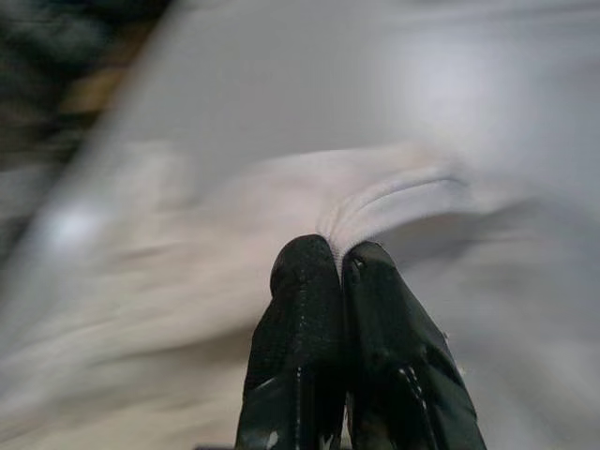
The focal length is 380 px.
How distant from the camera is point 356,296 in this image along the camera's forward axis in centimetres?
6.9

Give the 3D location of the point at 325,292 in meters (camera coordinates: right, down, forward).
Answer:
(0.004, 0.012, 0.070)

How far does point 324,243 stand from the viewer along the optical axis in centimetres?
8.9

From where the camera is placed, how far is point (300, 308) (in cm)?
6.5

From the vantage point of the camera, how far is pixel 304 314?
0.064 meters

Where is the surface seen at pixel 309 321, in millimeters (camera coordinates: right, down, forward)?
(1, 16, 63)

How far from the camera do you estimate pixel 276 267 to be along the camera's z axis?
87 millimetres

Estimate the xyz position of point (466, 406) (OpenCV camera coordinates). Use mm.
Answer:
(25, 27, 58)

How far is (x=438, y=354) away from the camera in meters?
0.059

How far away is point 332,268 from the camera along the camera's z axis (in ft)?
0.261

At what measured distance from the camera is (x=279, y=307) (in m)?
0.067

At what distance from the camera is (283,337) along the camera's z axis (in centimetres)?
6.1
